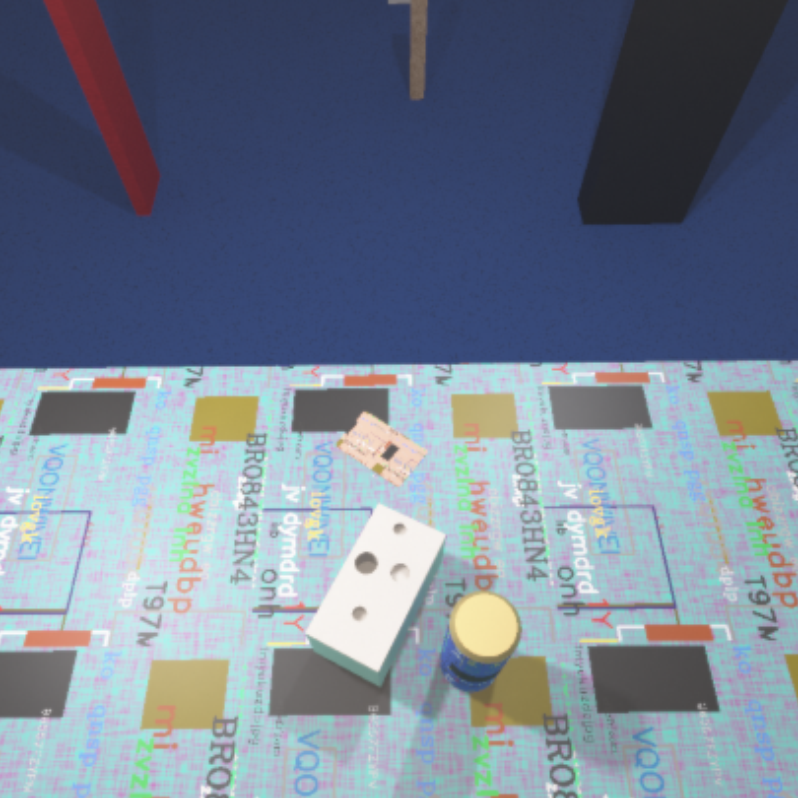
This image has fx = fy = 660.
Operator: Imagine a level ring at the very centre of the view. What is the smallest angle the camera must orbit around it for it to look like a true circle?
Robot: 33°
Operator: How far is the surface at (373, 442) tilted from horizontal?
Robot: 0°
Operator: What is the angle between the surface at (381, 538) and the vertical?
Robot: 90°
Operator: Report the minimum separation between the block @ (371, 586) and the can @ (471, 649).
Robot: 35 mm
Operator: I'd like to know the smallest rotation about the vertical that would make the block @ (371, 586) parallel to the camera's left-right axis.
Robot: 63°
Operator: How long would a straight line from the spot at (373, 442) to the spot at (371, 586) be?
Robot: 192 mm
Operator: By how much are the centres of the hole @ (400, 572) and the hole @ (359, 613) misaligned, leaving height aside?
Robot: 49 mm
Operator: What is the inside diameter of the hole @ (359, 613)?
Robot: 13 mm
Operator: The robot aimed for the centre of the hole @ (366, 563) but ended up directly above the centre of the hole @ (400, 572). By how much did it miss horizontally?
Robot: 31 mm
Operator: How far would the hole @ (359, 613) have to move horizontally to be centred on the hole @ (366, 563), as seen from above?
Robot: 44 mm
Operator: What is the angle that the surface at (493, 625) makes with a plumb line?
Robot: 90°
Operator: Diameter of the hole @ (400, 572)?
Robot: 17 mm
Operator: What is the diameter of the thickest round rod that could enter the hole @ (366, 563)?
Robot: 20 mm
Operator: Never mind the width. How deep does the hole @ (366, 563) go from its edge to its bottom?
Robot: 26 mm
